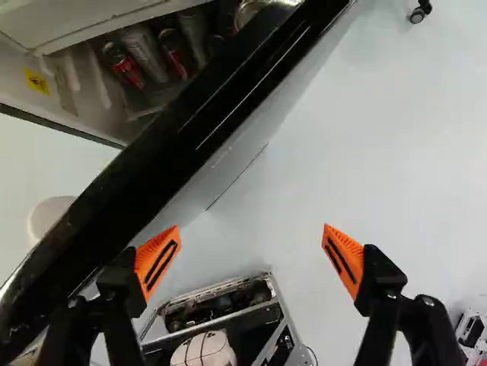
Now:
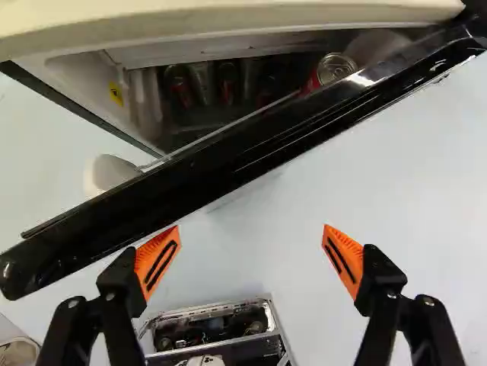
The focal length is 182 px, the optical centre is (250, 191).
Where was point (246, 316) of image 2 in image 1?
[250, 290]
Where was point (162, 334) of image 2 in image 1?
[173, 317]
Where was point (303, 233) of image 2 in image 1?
[297, 204]
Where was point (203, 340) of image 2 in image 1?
[211, 317]
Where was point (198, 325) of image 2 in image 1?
[205, 305]
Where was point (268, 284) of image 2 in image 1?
[269, 257]
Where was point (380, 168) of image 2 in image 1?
[369, 125]
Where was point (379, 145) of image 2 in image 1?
[366, 100]
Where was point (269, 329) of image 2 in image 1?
[272, 298]
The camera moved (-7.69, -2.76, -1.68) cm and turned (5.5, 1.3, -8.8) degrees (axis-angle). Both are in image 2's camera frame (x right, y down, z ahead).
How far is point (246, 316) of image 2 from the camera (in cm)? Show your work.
Match in image 1: (250, 290)
Lens distortion: small
With the camera's turn undone = (250, 290) rotated by (-5.5, -1.3, 8.8) degrees = (228, 312)
Parallax in x = 228 - 246 = -18 px
Pixels from centre = 228 - 250 = -22 px
Depth = (focal length × move right - pixels from centre × move ahead) / parallax = (182 × (-7.69) - (-22) × (-1.68)) / (-18) = (-1399.58 - 36.96) / (-18) = -1436.54 / (-18) = 79.8 cm
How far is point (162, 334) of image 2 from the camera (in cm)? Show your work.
Match in image 1: (173, 317)
Lens distortion: small
With the camera's turn undone = (173, 317) rotated by (-5.5, -1.3, 8.8) degrees = (141, 331)
Parallax in x = 141 - 162 = -21 px
Pixels from centre = 141 - 250 = -109 px
Depth = (focal length × move right - pixels from centre × move ahead) / parallax = (182 × (-7.69) - (-109) × (-1.68)) / (-21) = (-1399.58 - 183.12) / (-21) = -1582.7 / (-21) = 75.4 cm
